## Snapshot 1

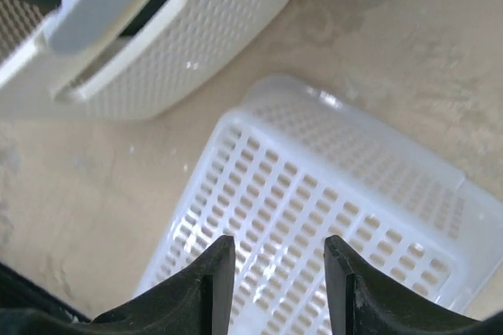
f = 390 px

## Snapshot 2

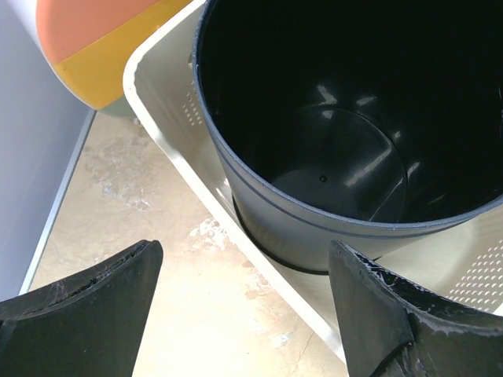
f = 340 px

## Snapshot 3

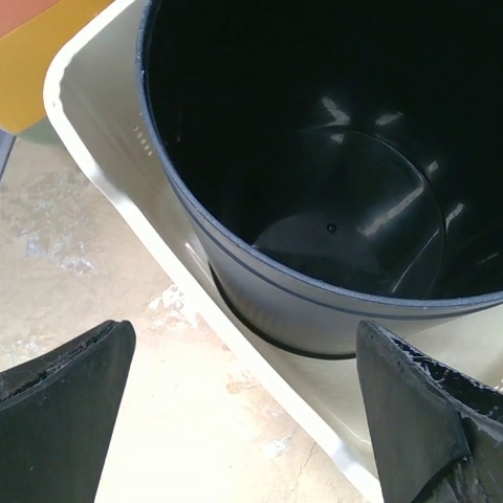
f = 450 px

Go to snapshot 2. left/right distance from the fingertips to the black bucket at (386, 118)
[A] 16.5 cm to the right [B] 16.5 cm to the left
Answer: A
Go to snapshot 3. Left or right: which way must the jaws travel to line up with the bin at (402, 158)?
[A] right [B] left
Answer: A
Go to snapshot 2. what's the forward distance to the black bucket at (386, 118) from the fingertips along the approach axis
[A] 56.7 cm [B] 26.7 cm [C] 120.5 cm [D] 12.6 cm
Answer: B
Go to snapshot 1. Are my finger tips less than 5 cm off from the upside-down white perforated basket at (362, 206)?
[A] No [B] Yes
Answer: A
